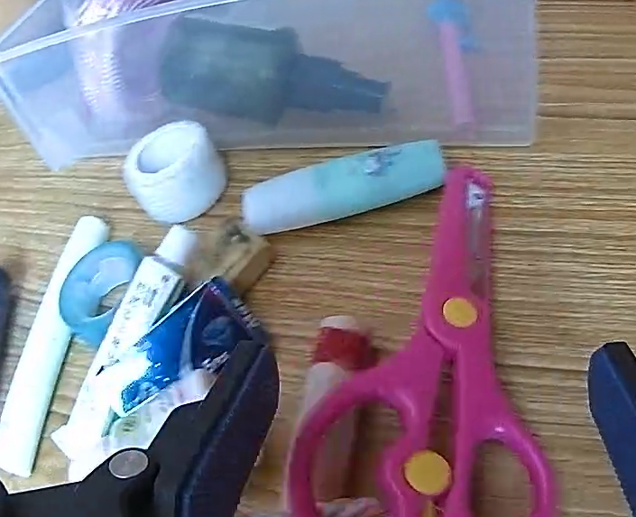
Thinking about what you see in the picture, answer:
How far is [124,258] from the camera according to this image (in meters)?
0.196

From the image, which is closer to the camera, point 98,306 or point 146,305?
point 146,305

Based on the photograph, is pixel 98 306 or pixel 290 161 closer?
pixel 98 306

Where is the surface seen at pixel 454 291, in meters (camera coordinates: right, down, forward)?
(0.036, 0.009, 0.146)

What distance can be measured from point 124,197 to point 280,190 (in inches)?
3.76

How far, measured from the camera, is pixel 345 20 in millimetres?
165

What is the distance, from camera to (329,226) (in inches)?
7.67

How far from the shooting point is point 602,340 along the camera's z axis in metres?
0.137

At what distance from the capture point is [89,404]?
165 mm

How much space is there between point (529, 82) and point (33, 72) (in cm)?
21.6

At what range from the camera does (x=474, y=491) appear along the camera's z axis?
0.411 ft

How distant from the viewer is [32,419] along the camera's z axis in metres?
0.173

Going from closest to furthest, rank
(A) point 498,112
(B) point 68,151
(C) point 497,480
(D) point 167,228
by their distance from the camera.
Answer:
(C) point 497,480 → (A) point 498,112 → (D) point 167,228 → (B) point 68,151

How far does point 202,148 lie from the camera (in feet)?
0.693

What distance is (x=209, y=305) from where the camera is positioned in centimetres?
16.0

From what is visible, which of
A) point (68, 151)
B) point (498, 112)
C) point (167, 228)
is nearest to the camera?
point (498, 112)

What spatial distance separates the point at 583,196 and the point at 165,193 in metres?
0.152

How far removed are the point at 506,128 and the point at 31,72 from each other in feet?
0.699

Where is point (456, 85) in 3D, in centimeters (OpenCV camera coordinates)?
(4.5, -5.8, 17.5)

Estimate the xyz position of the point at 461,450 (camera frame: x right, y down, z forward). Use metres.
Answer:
(0.031, 0.044, 0.119)

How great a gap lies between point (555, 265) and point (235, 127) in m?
0.139

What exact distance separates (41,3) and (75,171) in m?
0.094

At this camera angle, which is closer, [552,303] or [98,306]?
[552,303]
